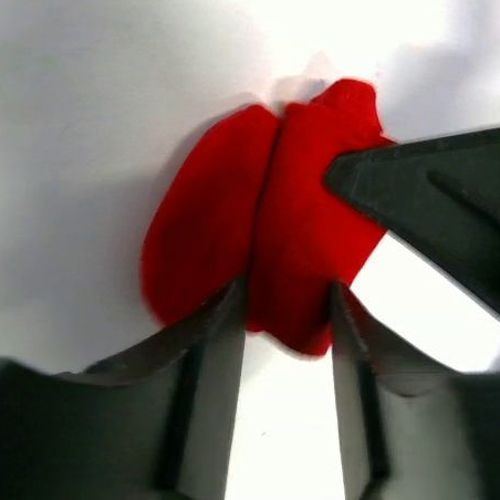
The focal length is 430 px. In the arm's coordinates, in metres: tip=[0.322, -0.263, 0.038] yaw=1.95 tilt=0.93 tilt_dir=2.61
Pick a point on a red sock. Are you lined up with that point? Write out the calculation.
Red sock: pixel (198, 239)
Going straight down, the gripper lands at: (288, 288)
Offset right in the picture: about -0.023 m
Offset up in the picture: about 0.020 m
Picture right, in the arm's axes = (cos(yaw), sin(yaw)) = (cos(1.95), sin(1.95)) = (-0.370, 0.929)
Picture up, in the arm's axes = (-sin(yaw), cos(yaw)) = (-0.929, -0.370)
Move = offset right * picture right + offset up * picture up = -0.023 * (-0.370, 0.929) + 0.020 * (-0.929, -0.370) = (-0.010, -0.029) m
New position = tip + move = (0.322, -0.263) + (-0.010, -0.029) = (0.312, -0.292) m
Distance to move = sqrt((-0.010)^2 + (-0.029)^2) = 0.031 m
Lined up (within 0.02 m)? 0.031 >= 0.02, so no
